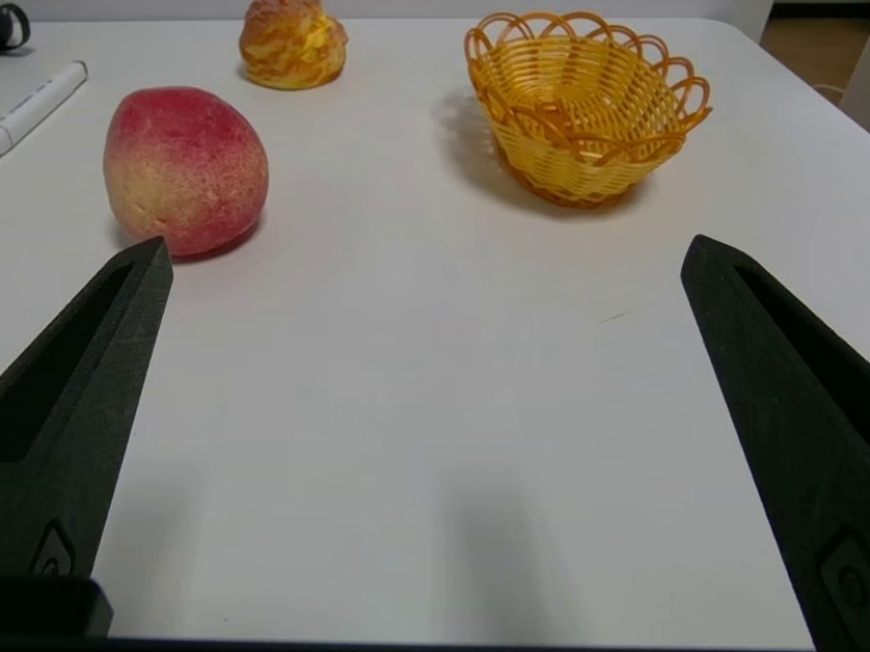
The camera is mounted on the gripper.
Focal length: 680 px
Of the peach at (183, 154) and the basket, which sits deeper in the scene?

The basket

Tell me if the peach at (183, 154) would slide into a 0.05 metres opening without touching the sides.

No

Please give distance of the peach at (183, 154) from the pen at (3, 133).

0.196 metres

